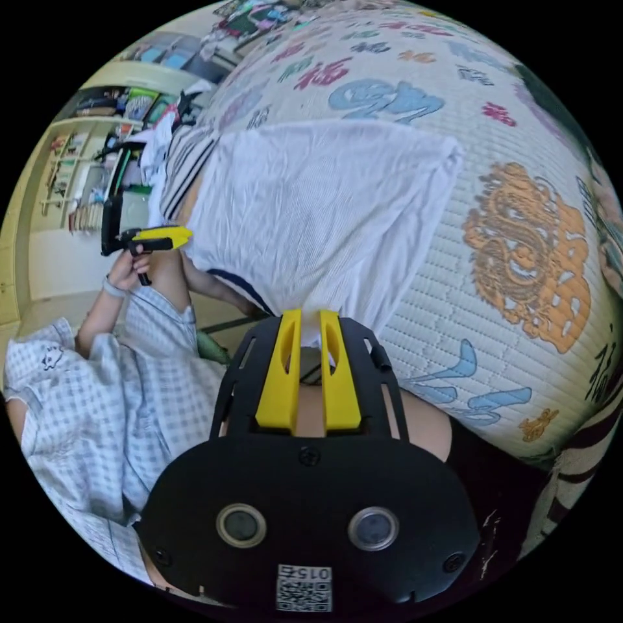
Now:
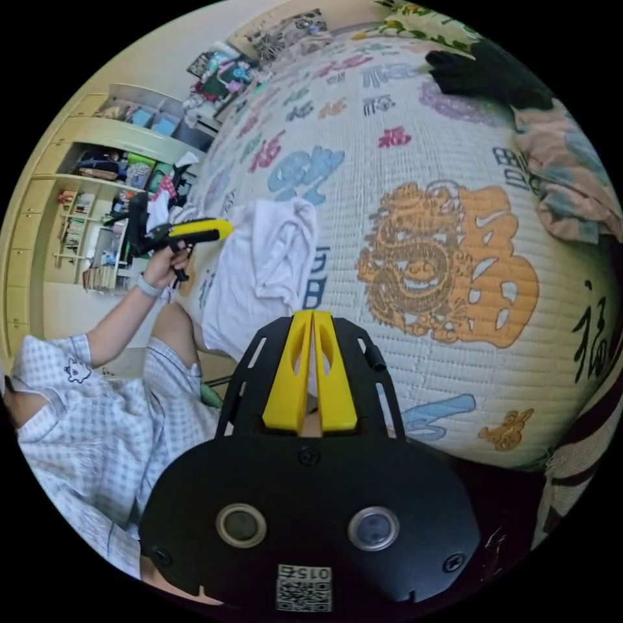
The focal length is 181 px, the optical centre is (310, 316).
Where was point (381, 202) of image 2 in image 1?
[492, 169]
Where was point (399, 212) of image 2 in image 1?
[511, 188]
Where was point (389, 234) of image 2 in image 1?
[501, 206]
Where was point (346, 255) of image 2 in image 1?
[452, 208]
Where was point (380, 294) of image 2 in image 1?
[487, 267]
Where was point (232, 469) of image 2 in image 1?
on the gripper
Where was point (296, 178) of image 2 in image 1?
[377, 104]
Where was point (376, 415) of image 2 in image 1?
on the gripper
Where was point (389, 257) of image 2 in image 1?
[500, 231]
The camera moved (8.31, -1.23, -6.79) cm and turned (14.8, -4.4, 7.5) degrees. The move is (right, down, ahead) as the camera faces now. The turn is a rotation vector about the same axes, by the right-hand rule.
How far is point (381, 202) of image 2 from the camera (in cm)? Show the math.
In image 1: (492, 169)
Lens distortion: too large to triangulate
Estimated depth ~ 16.9 cm
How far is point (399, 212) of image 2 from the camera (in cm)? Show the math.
In image 1: (511, 188)
Lens distortion: too large to triangulate
Estimated depth ~ 15.8 cm
